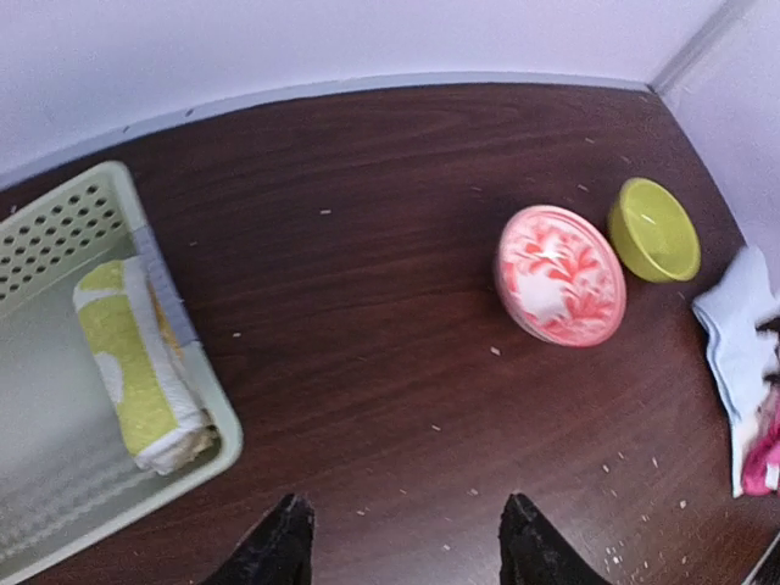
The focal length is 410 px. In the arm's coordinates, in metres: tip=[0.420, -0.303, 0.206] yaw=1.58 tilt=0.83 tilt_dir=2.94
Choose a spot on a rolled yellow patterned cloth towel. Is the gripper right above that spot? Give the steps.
Rolled yellow patterned cloth towel: at (140, 379)
Where the gripper would land: (345, 479)
Gap right in the image: about -0.131 m
Gap up in the image: about 0.050 m
Image right, in the arm's axes = (cos(yaw), sin(yaw)) = (cos(1.58), sin(1.58)) = (-0.009, 1.000)
Image up, in the arm's axes = (-sin(yaw), cos(yaw)) = (-1.000, -0.009)
Move = gap right * image right + gap up * image up = -0.131 * (-0.009, 1.000) + 0.050 * (-1.000, -0.009) = (-0.049, -0.131) m
Target = tip + move = (0.420, -0.303) + (-0.049, -0.131) = (0.371, -0.434) m
Length of the move = sqrt((-0.049)^2 + (-0.131)^2) = 0.140 m
Lined up (within 0.02 m)? 0.140 >= 0.02, so no
